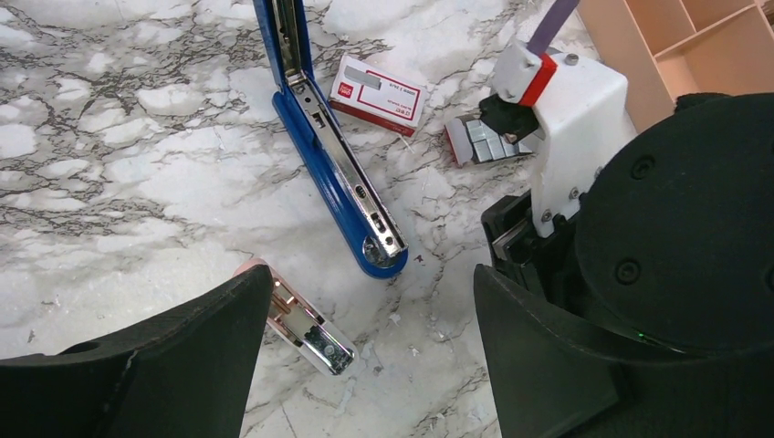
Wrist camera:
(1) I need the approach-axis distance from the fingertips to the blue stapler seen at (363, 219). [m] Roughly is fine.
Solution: 0.09
